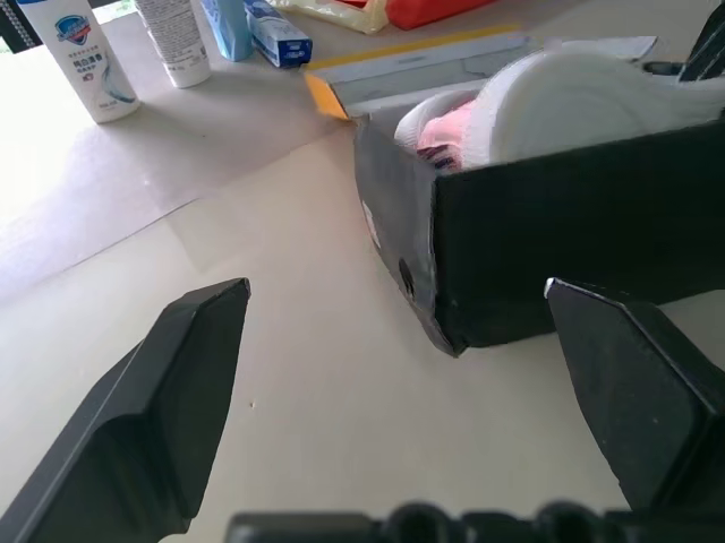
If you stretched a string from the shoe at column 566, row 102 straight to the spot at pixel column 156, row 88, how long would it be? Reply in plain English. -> Straight line: 40.1 centimeters.
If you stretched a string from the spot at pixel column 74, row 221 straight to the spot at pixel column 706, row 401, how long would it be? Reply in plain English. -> Straight line: 36.8 centimeters.
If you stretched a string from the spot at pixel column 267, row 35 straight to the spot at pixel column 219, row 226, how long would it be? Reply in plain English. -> Straight line: 22.0 centimeters.
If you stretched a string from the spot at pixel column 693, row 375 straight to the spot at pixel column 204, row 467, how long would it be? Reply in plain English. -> Straight line: 7.8 centimeters.
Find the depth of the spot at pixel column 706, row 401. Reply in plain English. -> Roughly 6.0 centimeters from the viewpoint.
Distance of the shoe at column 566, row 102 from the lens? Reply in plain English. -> Approximately 16.0 centimeters.
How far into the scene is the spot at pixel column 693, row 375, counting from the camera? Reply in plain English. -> I'd say 6.4 centimeters.
